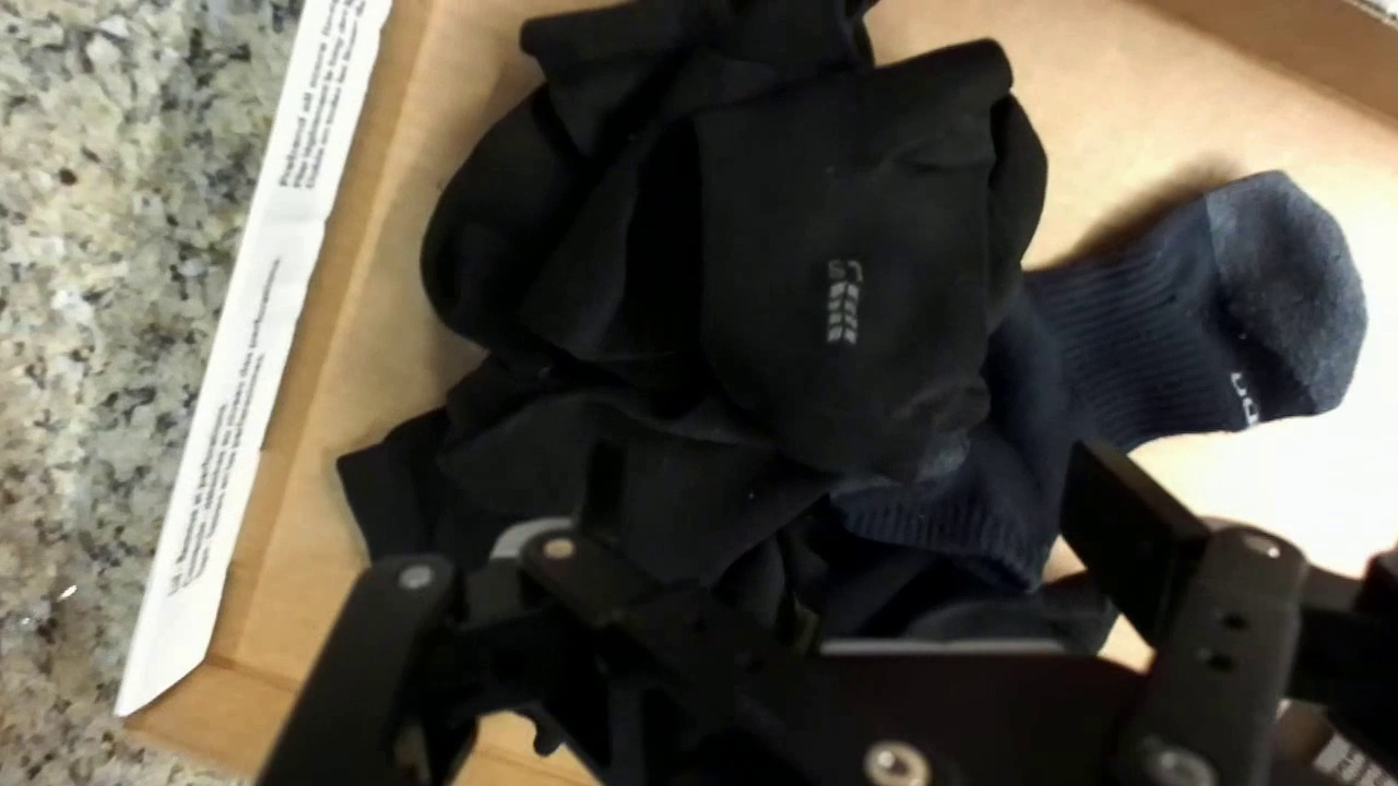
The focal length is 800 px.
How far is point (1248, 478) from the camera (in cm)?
28.2
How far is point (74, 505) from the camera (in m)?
0.28
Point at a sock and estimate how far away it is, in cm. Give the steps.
Position in the image: (1192, 336)
Edge pixels: (856, 533), (1344, 243)
Size in pixels = √((1344 − 856)² + (533 − 243)²) = 568 px
Actual size ≈ 16.6 cm
Distance from the camera = focal length × actual size / size in pixels = 800 × 16.6 / 568 = 23.4 cm
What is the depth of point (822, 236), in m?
0.22
